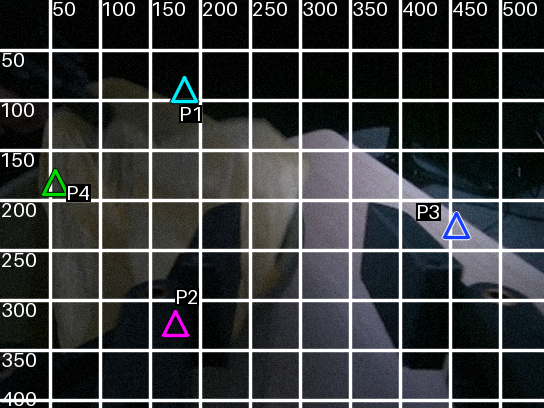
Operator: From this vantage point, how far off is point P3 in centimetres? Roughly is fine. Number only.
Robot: 51
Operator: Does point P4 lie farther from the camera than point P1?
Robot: no
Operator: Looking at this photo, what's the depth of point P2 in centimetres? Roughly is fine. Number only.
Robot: 6
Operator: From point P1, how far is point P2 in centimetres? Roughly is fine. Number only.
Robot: 128
